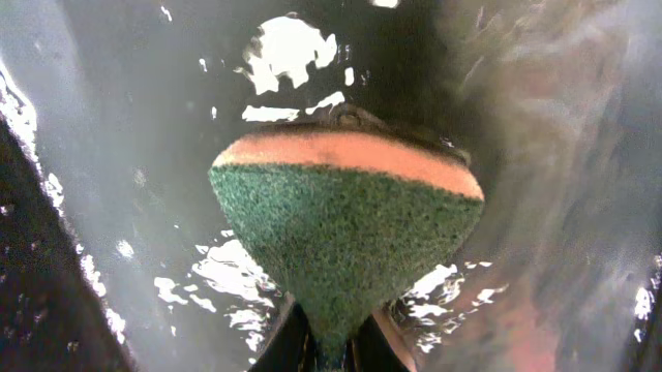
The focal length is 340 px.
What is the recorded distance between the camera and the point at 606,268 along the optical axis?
0.096m

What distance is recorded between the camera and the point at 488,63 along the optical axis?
7.8 cm

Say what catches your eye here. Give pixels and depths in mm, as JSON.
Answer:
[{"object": "glossy black tray", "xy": [125, 123], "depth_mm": 90}]

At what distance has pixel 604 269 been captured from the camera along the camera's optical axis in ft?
0.317

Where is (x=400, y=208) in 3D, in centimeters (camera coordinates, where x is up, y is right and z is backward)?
(-0.5, 1.5, -6.7)

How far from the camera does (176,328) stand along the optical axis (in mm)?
119

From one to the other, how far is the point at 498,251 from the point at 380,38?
6.8 centimetres

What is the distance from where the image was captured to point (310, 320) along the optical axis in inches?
2.91

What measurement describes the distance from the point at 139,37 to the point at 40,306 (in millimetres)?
82

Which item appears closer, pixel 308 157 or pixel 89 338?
pixel 308 157

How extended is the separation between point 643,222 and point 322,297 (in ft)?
0.293

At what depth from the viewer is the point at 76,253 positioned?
0.106 metres

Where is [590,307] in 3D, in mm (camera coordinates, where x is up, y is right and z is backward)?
(-38, 81, -102)

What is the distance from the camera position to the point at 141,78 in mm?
85

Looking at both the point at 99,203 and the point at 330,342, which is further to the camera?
the point at 99,203

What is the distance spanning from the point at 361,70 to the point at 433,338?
0.295 ft

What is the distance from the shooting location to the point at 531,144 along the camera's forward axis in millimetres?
84
